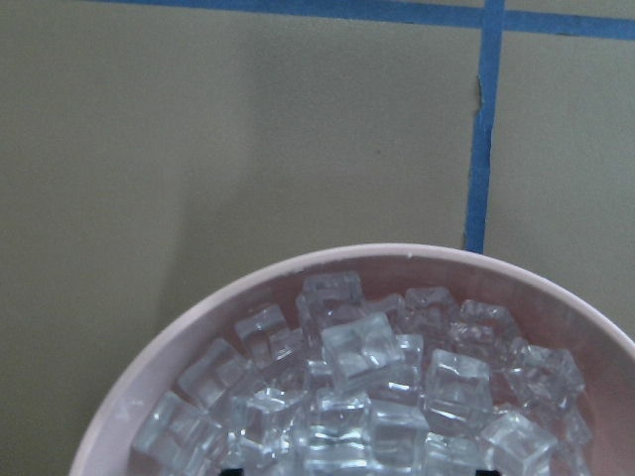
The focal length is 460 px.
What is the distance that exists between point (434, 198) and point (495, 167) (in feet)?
0.113

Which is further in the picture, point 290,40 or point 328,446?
point 290,40

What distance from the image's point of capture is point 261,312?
18.8 centimetres

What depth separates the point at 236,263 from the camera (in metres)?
0.231

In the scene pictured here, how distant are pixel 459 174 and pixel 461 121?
1.02 inches

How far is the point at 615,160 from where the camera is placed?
0.753 ft

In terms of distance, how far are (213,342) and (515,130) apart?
17.5cm

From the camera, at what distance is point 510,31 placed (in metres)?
0.226

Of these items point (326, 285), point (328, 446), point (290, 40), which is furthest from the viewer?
point (290, 40)

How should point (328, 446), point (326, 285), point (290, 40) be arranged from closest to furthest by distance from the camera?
point (328, 446)
point (326, 285)
point (290, 40)

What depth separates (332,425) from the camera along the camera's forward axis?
160 mm

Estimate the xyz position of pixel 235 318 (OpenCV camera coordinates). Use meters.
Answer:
(-0.033, 0.033, 0.185)

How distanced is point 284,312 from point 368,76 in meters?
0.123

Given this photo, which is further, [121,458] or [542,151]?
[542,151]

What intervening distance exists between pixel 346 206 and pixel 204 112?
3.33 inches

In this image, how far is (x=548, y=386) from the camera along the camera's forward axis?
174mm

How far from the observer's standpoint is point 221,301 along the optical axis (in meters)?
0.131

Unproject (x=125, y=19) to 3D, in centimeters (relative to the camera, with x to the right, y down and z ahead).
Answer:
(-9.5, -10.7, 22.6)

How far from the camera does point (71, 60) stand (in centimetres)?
22.6

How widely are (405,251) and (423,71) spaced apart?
13.2 centimetres

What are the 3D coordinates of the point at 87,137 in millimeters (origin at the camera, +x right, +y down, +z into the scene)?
(-115, -49, 228)

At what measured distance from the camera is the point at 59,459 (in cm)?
23.6

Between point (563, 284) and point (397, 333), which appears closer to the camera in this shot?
point (397, 333)
